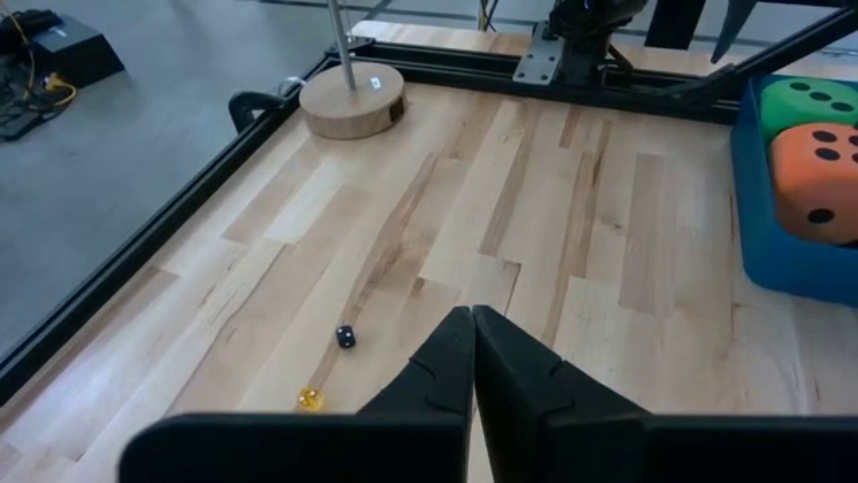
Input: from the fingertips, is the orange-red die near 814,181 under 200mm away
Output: No.
